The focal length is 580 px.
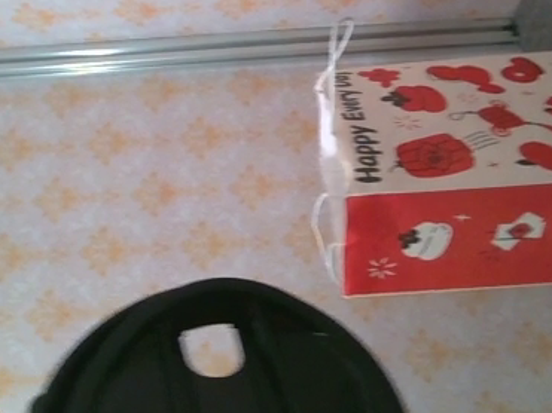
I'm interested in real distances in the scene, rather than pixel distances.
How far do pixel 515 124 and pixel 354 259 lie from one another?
0.172 m

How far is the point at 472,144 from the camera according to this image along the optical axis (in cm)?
45.1

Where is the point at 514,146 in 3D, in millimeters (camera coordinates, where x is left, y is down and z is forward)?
(-184, -47, 447)

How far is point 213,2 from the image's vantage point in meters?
0.694

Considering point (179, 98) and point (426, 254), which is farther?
point (179, 98)

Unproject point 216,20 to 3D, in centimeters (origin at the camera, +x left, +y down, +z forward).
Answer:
(7.5, -23.7, 72.7)

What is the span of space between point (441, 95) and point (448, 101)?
0.41 inches

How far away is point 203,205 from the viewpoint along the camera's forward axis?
0.716 meters

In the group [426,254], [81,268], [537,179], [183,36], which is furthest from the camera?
[183,36]

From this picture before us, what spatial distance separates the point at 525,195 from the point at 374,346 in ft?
1.001

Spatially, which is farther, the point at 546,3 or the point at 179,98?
the point at 179,98

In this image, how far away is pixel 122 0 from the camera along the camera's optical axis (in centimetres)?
67.6

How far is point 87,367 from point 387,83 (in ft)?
1.497

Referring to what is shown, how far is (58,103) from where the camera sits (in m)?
0.757

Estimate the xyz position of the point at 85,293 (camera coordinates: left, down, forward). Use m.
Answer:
(0.223, 0.102, 0.684)

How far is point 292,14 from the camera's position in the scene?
72.4cm

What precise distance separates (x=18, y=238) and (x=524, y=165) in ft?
1.874

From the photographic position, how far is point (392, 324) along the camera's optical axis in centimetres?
67.4

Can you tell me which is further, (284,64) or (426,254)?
(284,64)

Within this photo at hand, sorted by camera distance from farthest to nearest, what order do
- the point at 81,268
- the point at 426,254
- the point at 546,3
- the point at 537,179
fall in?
the point at 81,268
the point at 546,3
the point at 426,254
the point at 537,179

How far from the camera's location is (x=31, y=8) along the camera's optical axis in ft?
2.225

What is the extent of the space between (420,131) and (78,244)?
1.440 ft

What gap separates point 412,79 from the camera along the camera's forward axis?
54.1 centimetres
